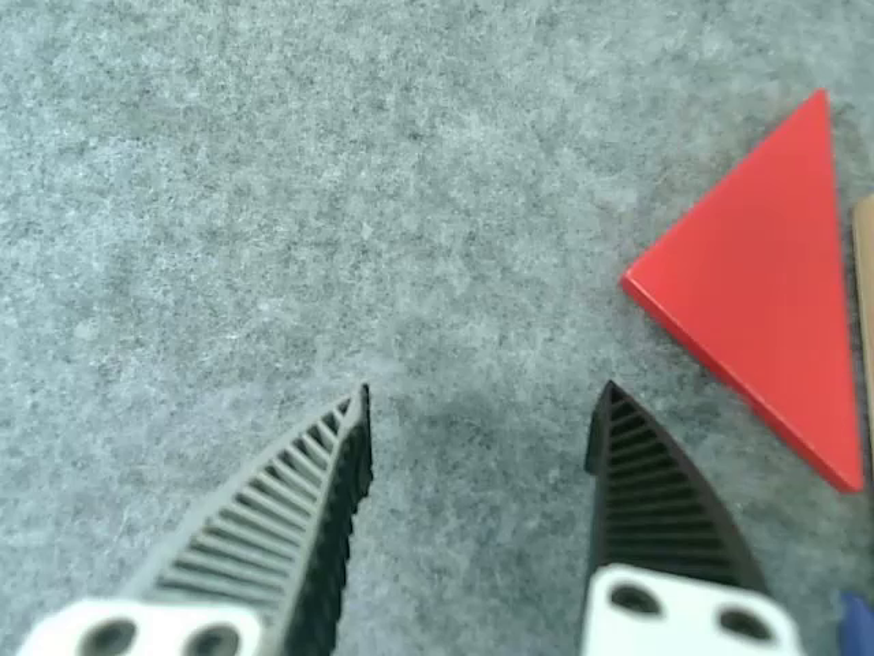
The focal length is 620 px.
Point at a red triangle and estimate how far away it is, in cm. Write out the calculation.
Location: (765, 287)
Opposite edges: (646, 309), (843, 290)
Span in the image = sqrt((843 - 646)**2 + (309 - 290)**2) = 198 px
Actual span ~ 4.5 cm
Depth = focal length * actual span / span in the image = 620 * 4.5 / 198 = 14.1 cm
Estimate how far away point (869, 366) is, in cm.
14.5
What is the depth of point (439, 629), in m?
0.140
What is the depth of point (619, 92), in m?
0.165
